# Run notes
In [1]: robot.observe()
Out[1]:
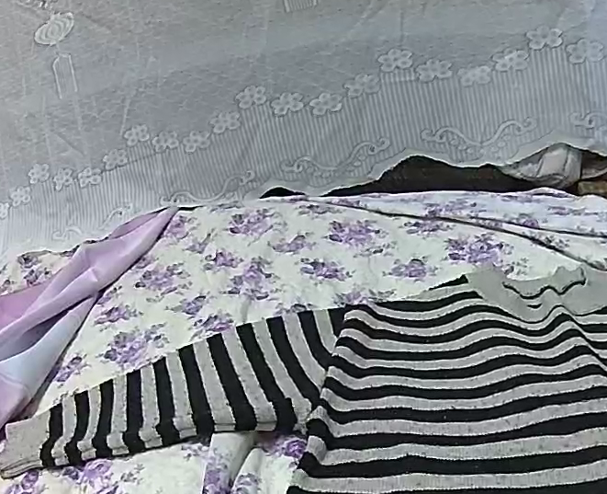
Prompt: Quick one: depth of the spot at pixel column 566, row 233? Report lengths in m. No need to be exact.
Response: 0.60 metres

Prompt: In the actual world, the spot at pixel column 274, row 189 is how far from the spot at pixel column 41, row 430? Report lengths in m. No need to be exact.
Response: 0.59 metres

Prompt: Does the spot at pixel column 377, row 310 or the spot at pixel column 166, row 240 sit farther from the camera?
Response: the spot at pixel column 166, row 240

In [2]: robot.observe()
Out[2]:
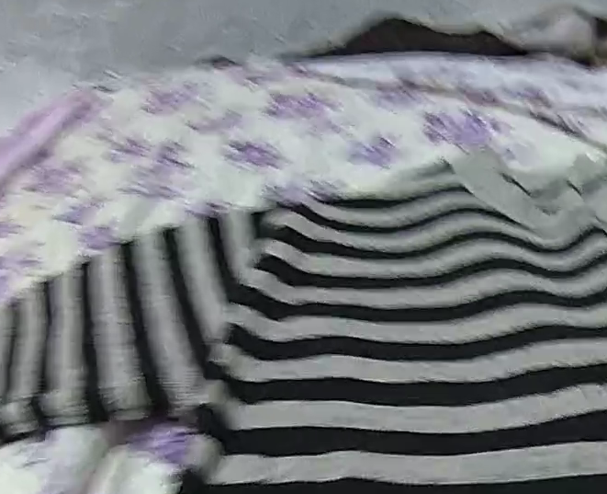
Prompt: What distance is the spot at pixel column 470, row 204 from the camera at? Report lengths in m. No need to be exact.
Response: 0.35 metres

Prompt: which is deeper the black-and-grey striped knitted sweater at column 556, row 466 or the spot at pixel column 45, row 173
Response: the spot at pixel column 45, row 173

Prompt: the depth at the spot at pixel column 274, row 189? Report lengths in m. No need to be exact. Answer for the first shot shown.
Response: 0.95 metres

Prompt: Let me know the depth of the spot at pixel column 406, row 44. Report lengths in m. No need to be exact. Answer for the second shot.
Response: 0.66 metres

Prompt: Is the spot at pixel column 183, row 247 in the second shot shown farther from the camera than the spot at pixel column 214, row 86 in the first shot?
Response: no

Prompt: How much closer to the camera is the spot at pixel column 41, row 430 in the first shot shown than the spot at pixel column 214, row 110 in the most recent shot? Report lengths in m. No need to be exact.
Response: 0.11 metres

